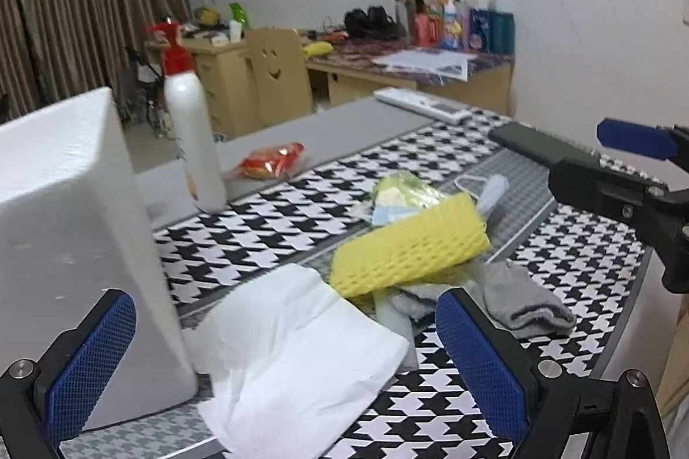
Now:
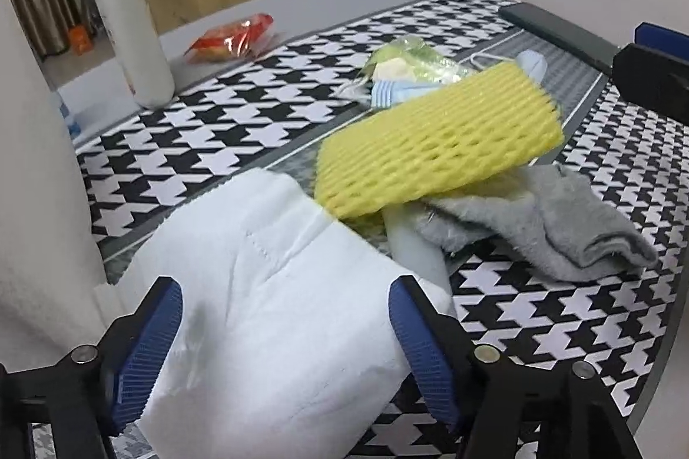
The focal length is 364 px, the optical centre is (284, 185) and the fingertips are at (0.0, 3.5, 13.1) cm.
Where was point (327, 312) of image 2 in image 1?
[333, 350]
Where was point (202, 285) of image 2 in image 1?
[255, 333]
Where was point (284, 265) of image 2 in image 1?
[308, 322]
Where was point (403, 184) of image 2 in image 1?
[383, 276]
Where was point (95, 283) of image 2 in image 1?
[181, 329]
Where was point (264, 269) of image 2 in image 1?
[296, 324]
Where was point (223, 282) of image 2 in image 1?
[269, 331]
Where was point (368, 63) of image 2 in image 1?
[374, 189]
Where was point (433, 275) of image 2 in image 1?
[403, 333]
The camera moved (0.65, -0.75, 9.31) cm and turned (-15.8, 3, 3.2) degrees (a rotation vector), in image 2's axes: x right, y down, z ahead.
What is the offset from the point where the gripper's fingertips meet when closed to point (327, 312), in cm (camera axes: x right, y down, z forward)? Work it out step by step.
Same point in image 1: (333, 350)
Lens distortion: too large to triangulate
Depth ≈ 12.5 cm
Right of the camera ≈ 1.5 cm
Down from the camera ≈ 4.6 cm
Offset = (right, down, depth) − fingertips = (1.5, 4.6, 12.5) − (0.0, 3.5, 13.1) = (1.5, 1.1, -0.6) cm
Between the fingers? yes
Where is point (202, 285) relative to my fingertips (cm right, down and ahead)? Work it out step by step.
Same point in image 1: (255, 333)
Lens distortion: too large to triangulate
Depth ≈ 13.6 cm
Right of the camera ≈ -3.2 cm
Down from the camera ≈ 3.9 cm
Offset = (right, down, depth) − fingertips = (-3.2, 3.9, 13.6) − (0.0, 3.5, 13.1) = (-3.2, 0.4, 0.5) cm
Between the fingers? maybe
